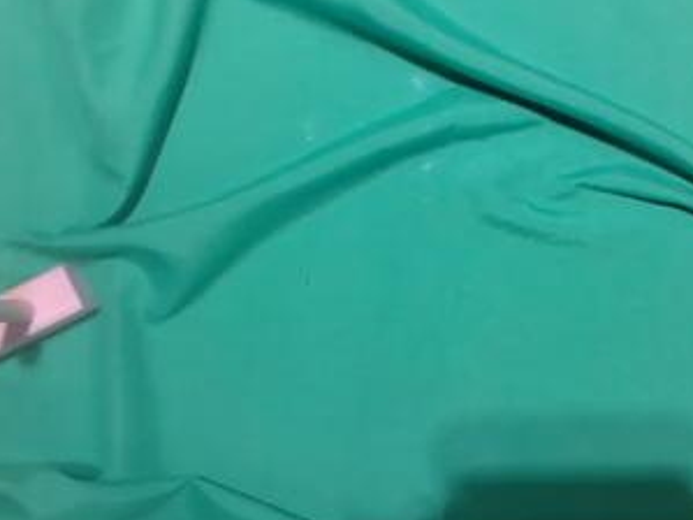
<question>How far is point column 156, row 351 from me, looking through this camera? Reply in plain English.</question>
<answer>The distance from the camera to point column 156, row 351 is 43.0 centimetres.</answer>
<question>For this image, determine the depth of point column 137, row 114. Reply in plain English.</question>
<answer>The camera sees point column 137, row 114 at a depth of 42.7 centimetres.</answer>
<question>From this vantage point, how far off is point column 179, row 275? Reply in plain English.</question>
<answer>Point column 179, row 275 is at a depth of 42.8 centimetres.</answer>
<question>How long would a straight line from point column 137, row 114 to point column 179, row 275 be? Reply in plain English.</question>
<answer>The direct distance between point column 137, row 114 and point column 179, row 275 works out to 6.5 centimetres.</answer>
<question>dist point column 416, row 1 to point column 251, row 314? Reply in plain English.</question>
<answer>The 3D distance between point column 416, row 1 and point column 251, row 314 comes to 14.1 centimetres.</answer>
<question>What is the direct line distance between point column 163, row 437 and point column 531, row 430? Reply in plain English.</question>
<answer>Measured in 3D, the distance from point column 163, row 437 to point column 531, row 430 is 14.9 centimetres.</answer>
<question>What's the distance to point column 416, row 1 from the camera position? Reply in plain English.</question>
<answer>From where the picture was taken, point column 416, row 1 is about 42.1 centimetres away.</answer>
